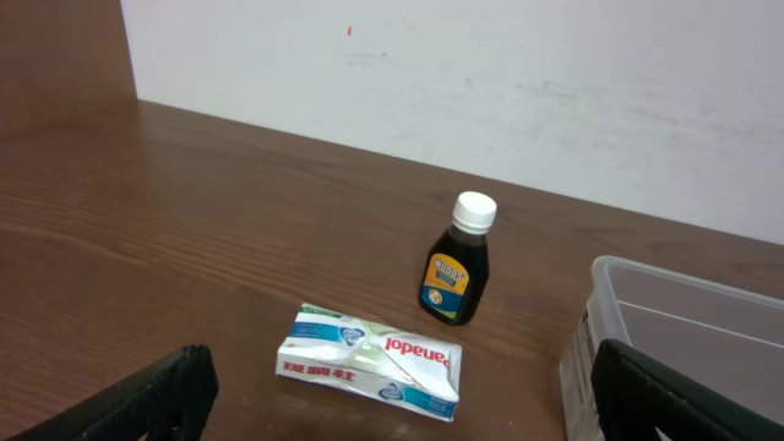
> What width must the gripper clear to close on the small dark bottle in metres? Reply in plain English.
Something like 0.046 meters.
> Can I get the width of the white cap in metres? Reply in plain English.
The white cap: about 0.029 meters.
